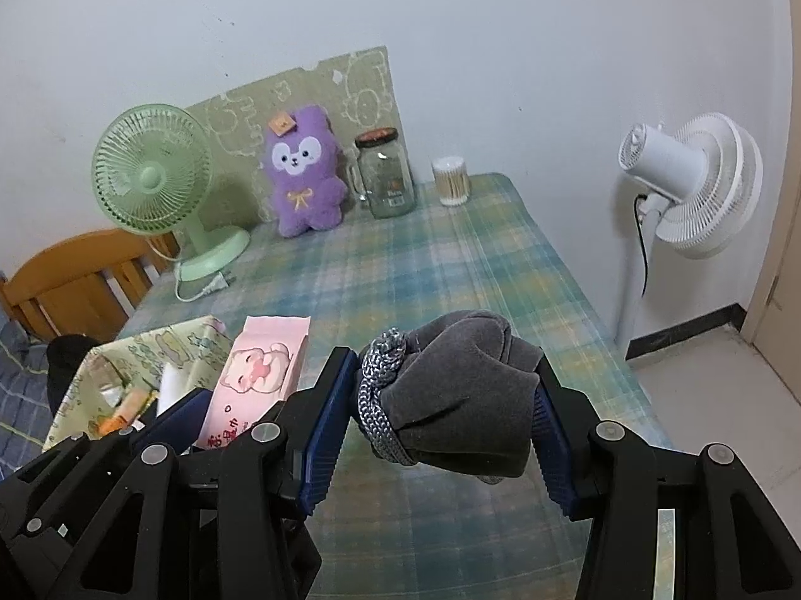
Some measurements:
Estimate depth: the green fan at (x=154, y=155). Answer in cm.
46.5 centimeters
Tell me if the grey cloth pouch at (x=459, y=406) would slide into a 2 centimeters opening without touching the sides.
no
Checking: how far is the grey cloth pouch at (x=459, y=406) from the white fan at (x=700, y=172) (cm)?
69.5 centimeters
